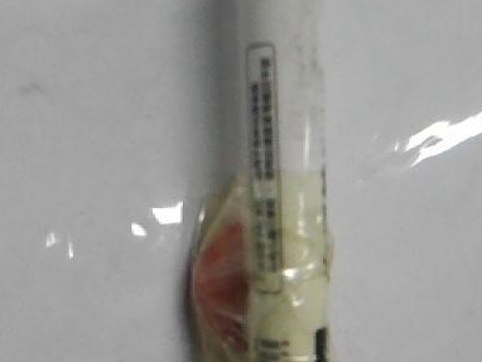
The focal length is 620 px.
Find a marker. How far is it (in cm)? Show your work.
Position in the image: (289, 275)
Edge pixels: (251, 285), (328, 284)
Apparent size = sqrt((328 - 251)^2 + (285 - 284)^2) = 77 px
Real size ≈ 1.5 cm
Depth = focal length * real size / apparent size = 620 * 1.5 / 77 = 12.1 cm
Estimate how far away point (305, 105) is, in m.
0.113
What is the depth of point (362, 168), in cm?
14.1
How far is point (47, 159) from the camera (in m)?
0.115
